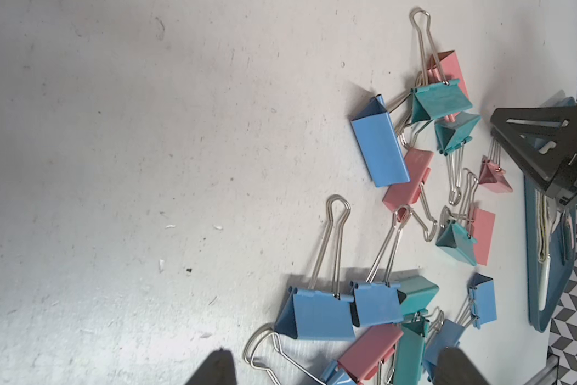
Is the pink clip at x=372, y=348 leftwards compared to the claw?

no

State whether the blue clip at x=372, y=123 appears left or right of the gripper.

Right for the blue clip at x=372, y=123.

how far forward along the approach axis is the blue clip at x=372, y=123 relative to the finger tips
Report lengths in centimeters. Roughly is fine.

The blue clip at x=372, y=123: 16 cm.

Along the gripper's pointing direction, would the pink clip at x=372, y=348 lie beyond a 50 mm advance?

yes

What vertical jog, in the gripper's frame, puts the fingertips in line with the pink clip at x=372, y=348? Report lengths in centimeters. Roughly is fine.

It's 15 cm down.

